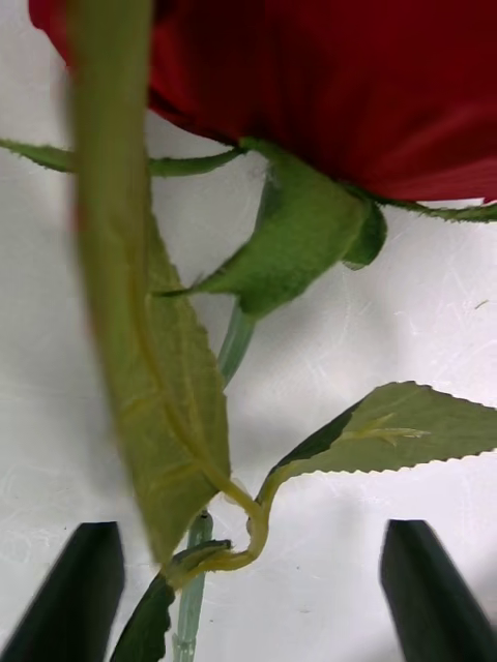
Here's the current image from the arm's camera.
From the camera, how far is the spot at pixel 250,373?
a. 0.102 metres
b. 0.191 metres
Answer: a.
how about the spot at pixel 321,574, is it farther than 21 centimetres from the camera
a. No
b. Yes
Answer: a.
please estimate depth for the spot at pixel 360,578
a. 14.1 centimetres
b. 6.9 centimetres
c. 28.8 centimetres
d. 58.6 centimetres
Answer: a.
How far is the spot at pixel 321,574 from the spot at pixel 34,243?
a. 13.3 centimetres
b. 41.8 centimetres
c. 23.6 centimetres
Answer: a.
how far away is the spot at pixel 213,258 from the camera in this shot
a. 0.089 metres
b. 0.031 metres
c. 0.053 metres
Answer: a.
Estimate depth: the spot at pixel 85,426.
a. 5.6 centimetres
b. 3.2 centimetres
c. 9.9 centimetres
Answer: c.
